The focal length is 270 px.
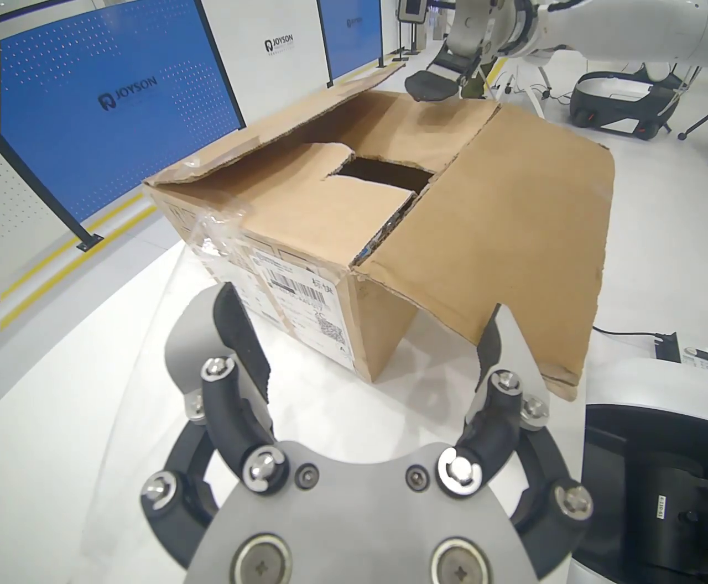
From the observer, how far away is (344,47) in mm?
2813

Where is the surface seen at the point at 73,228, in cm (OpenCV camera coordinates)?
(-167.0, -37.1, 144.0)

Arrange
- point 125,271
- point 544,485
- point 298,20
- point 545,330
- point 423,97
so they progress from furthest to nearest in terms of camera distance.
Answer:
point 298,20 → point 125,271 → point 423,97 → point 545,330 → point 544,485

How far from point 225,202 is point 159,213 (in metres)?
1.916

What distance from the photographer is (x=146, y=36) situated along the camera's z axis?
1417 mm

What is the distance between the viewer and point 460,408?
0.237 m

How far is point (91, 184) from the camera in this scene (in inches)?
57.47

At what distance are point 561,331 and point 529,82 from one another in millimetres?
3369

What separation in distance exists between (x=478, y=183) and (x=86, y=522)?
0.441 meters

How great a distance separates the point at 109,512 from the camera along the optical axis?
214mm

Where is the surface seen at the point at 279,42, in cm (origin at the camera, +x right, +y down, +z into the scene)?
(-69.9, -219.5, 219.8)

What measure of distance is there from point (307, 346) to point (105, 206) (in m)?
2.063

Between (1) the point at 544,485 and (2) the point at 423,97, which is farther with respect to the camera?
(2) the point at 423,97

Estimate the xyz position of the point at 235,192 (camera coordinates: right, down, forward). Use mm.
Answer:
(-94, -76, 198)

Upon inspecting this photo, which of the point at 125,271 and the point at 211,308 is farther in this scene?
the point at 125,271

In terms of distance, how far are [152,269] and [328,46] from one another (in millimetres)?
3369

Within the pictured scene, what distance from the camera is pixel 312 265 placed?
15.7 centimetres

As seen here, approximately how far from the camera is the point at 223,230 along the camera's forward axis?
19.1 cm

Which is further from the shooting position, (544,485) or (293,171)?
(293,171)

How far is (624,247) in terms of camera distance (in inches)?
47.34

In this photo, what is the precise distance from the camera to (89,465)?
240 millimetres

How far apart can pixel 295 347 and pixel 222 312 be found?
0.690ft

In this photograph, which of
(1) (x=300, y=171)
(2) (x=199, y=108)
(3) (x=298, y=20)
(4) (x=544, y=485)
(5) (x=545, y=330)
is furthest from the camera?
(3) (x=298, y=20)
